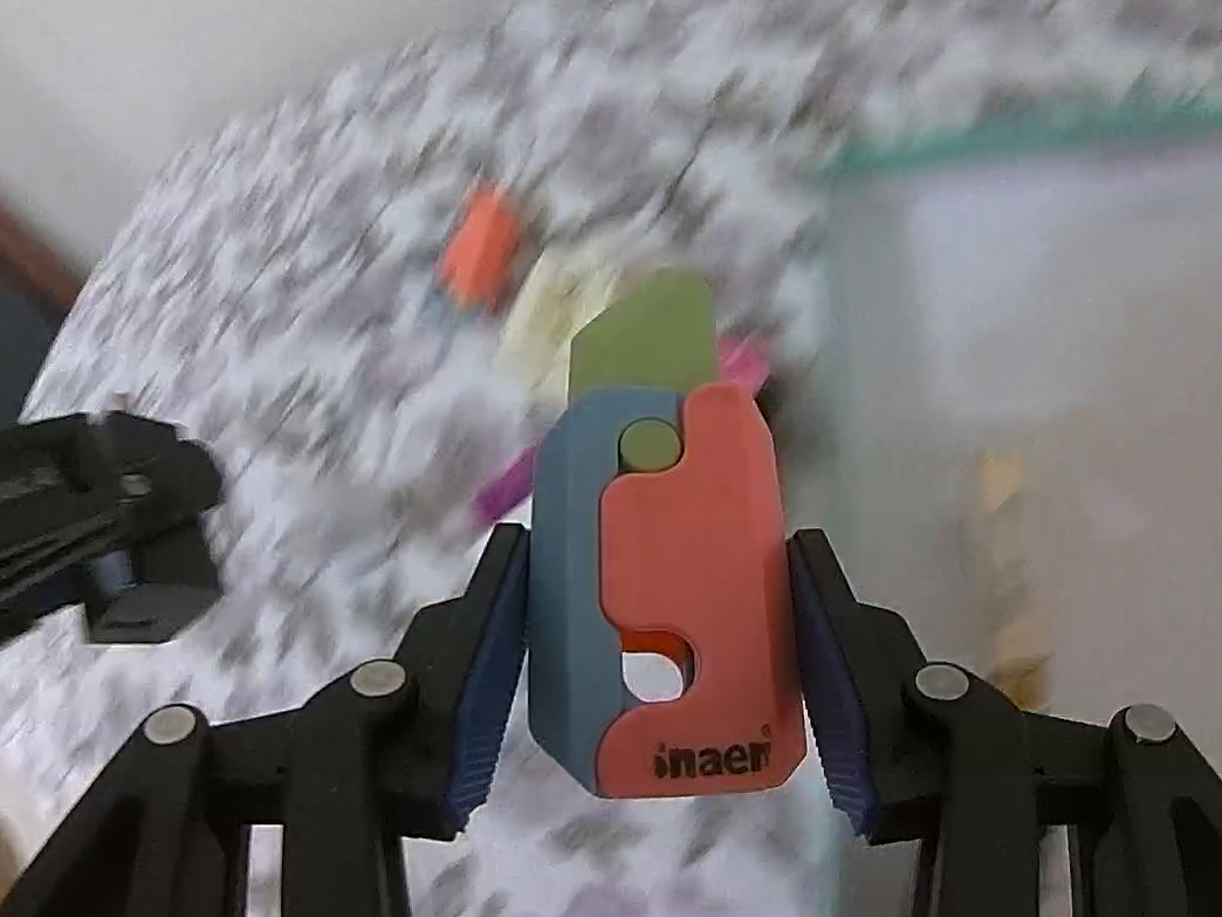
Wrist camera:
The width across the pink-and-orange toy at pixel (660,552) works out to 38 millimeters.
